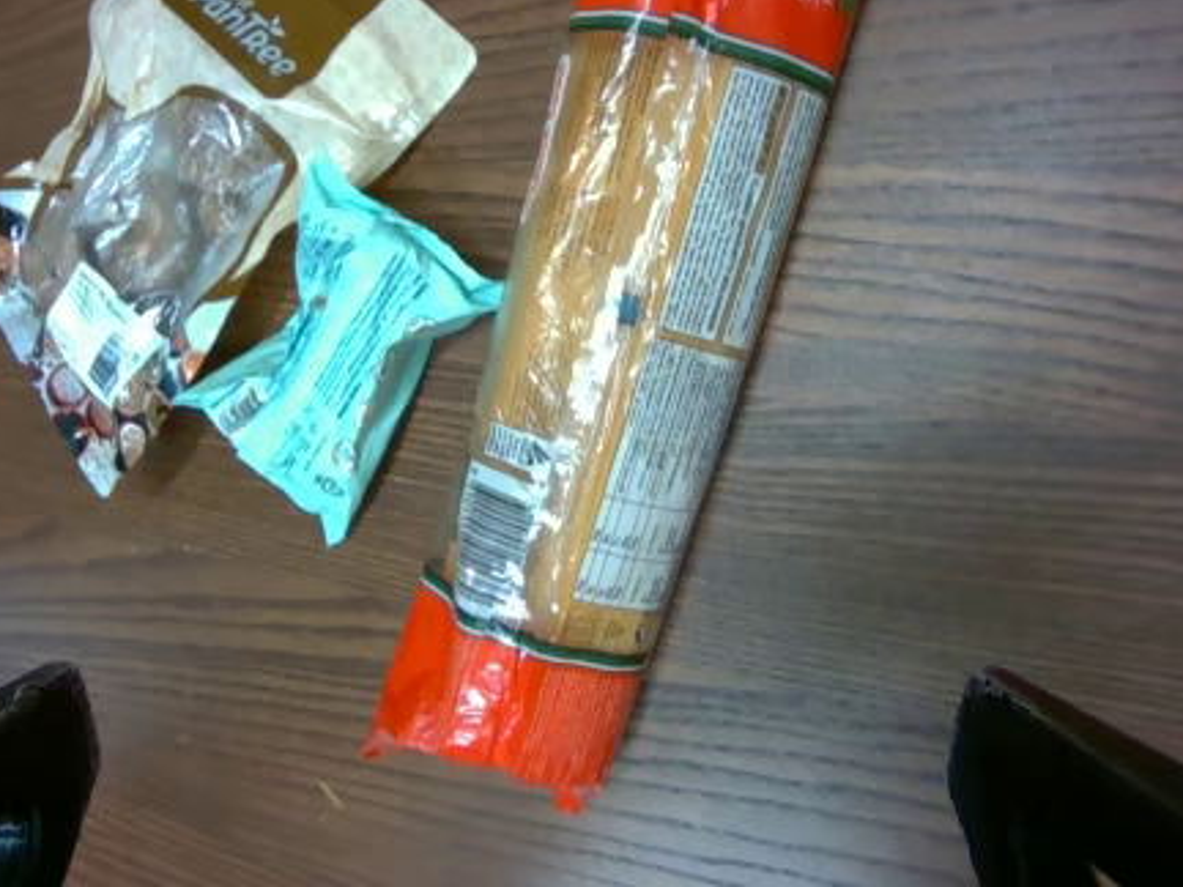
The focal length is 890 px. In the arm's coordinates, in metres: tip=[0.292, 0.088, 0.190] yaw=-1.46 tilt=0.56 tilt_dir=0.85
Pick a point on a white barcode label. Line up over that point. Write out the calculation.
White barcode label: pixel (108, 340)
Spot straight below the gripper: (769, 485)
Gap right in the image ≈ -0.256 m
Gap up in the image ≈ 0.047 m
Image right, in the arm's axes = (cos(yaw), sin(yaw)) = (cos(-1.46), sin(-1.46)) = (0.111, -0.994)
Image up, in the arm's axes = (-sin(yaw), cos(yaw)) = (0.994, 0.111)
Move = gap right × image right + gap up × image up = -0.256 × (0.111, -0.994) + 0.047 × (0.994, 0.111) = (0.018, 0.260) m
New position = tip + move = (0.292, 0.088) + (0.018, 0.260) = (0.310, 0.348) m
Distance to move = √(0.018² + 0.260²) = 0.261 m
Already lined up (within 0.02 m)? 0.261 ≥ 0.02, so no
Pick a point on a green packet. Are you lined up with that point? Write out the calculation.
Green packet: pixel (302, 403)
Spot straight below the gripper: (769, 485)
Gap right in the image ≈ -0.159 m
Gap up in the image ≈ 0.024 m
Image right, in the arm's axes = (cos(yaw), sin(yaw)) = (cos(-1.46), sin(-1.46)) = (0.111, -0.994)
Image up, in the arm's axes = (-sin(yaw), cos(yaw)) = (0.994, 0.111)
Move = gap right × image right + gap up × image up = -0.159 × (0.111, -0.994) + 0.024 × (0.994, 0.111) = (0.006, 0.161) m
New position = tip + move = (0.292, 0.088) + (0.006, 0.161) = (0.298, 0.249) m
Distance to move = √(0.006² + 0.161²) = 0.161 m
Lined up (within 0.02 m)? 0.161 ≥ 0.02, so no
